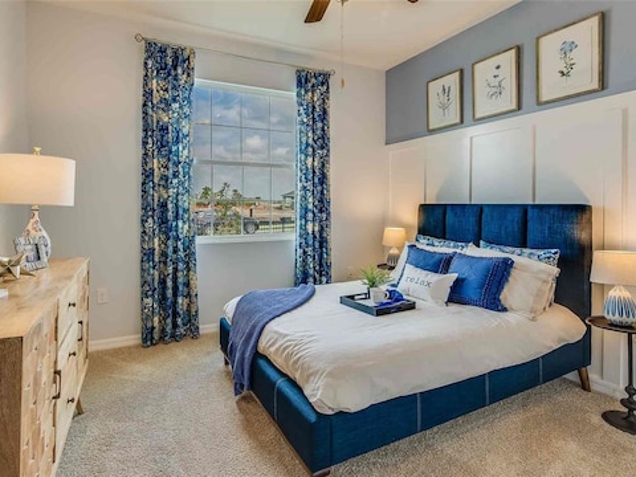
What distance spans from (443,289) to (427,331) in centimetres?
66

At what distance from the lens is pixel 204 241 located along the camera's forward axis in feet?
11.9

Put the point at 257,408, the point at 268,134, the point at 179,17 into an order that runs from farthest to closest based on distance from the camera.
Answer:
the point at 268,134 > the point at 179,17 > the point at 257,408

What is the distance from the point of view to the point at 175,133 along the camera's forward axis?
10.9 feet

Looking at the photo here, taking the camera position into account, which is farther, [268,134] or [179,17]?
[268,134]

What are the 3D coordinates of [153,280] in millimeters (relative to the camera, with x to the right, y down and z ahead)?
(-1487, 374, 3261)

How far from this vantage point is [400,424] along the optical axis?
182cm

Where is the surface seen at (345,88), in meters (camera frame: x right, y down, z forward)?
(0.30, -1.72, 4.28)

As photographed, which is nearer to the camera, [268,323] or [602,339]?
[268,323]

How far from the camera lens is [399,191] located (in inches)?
172

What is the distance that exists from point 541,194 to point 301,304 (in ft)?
6.78

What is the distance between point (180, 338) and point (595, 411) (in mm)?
3159

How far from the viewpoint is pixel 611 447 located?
206cm

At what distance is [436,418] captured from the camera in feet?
6.40

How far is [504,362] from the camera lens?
219 centimetres

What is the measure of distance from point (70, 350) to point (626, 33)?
12.6 feet

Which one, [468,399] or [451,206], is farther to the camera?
[451,206]

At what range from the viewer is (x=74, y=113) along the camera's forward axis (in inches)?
119

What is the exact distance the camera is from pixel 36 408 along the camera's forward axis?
1.19 meters

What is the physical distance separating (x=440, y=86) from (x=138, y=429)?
3.91 metres

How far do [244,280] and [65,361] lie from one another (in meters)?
2.20

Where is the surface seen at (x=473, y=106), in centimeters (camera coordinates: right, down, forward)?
(143, -122, 356)

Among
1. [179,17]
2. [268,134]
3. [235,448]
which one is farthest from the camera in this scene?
[268,134]
